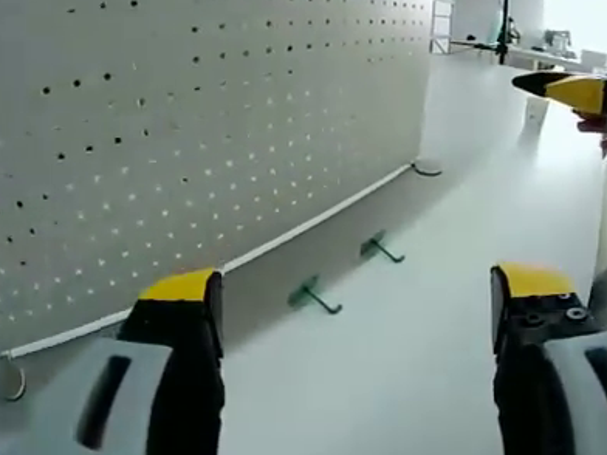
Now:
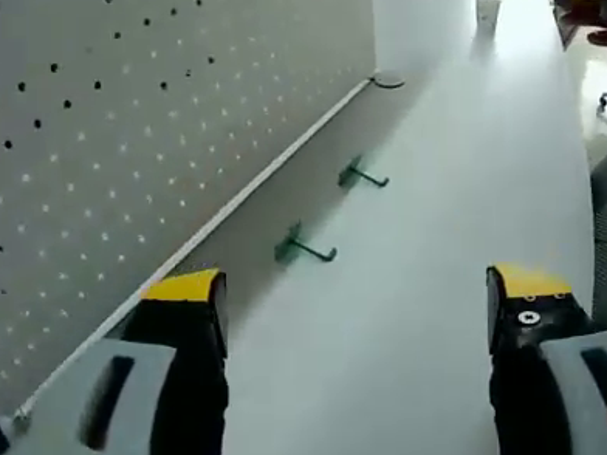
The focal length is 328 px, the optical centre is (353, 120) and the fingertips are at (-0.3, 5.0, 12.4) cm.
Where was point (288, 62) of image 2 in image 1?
[336, 139]
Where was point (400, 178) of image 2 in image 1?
[416, 257]
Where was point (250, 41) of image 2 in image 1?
[306, 114]
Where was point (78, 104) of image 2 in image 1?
[126, 143]
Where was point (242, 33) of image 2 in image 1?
[301, 107]
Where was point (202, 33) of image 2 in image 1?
[266, 102]
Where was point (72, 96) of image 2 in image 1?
[122, 135]
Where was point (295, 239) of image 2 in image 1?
[310, 289]
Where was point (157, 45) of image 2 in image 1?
[225, 105]
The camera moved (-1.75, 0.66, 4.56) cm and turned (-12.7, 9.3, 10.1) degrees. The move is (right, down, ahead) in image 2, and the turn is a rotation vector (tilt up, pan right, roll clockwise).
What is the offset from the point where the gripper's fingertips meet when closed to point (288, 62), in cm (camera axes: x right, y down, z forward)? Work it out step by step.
In image 1: (336, 139)
Lens distortion: too large to triangulate
Depth by eye ~ 35.4 cm
Right of the camera ~ -7.2 cm
Down from the camera ~ -6.3 cm
From the fingertips = (right, down, depth) - fingertips = (-7.2, -6.3, 35.4) - (-0.3, 5.0, 12.4) = (-6.9, -11.3, 23.0) cm
Would the fingertips close on that exact spot? no
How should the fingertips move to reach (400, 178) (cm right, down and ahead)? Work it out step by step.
In image 1: (416, 257)
Lens distortion: too large to triangulate
Depth by eye ~ 34.7 cm
Right of the camera ~ 5.0 cm
Down from the camera ~ 6.3 cm
From the fingertips = (right, down, depth) - fingertips = (5.0, 6.3, 34.7) - (-0.3, 5.0, 12.4) = (5.3, 1.3, 22.3) cm
Would the fingertips close on that exact spot? no
